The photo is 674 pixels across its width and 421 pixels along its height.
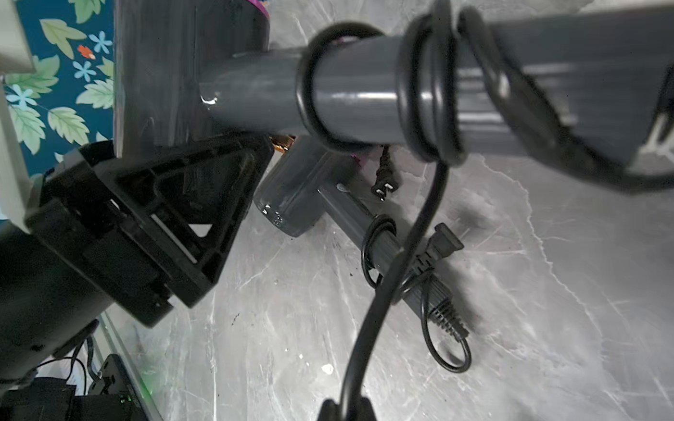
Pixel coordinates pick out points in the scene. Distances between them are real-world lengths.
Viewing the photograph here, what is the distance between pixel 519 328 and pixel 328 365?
17.7cm

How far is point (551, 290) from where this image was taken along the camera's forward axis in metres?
0.25

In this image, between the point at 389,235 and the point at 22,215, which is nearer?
the point at 22,215

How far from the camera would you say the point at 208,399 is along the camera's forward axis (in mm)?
385

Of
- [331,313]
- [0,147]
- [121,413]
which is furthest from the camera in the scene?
[121,413]

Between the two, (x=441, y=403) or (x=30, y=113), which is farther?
(x=30, y=113)

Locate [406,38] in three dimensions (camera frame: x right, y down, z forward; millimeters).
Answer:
(20, -46, 96)

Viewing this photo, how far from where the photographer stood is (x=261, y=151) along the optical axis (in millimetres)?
172

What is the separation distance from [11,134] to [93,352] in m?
0.57

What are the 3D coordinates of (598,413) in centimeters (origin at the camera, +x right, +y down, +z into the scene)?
(17.4, 12.7, 20.8)

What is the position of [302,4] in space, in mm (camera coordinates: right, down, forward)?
(-62, -339, 598)

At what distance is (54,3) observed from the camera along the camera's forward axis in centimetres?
51.6

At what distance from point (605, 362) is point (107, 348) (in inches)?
26.31

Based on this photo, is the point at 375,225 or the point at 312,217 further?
the point at 312,217

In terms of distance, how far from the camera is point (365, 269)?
0.953ft

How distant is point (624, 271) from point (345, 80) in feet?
0.82

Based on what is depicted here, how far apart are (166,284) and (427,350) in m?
0.22

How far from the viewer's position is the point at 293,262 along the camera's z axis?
39.3 centimetres

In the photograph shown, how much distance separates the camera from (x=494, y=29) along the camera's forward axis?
8.6cm

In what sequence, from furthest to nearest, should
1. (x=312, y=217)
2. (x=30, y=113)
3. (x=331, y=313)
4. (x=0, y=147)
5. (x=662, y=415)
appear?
1. (x=30, y=113)
2. (x=312, y=217)
3. (x=331, y=313)
4. (x=662, y=415)
5. (x=0, y=147)

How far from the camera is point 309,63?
0.12 m

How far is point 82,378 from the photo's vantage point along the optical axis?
0.54 metres

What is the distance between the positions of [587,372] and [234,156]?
266 mm
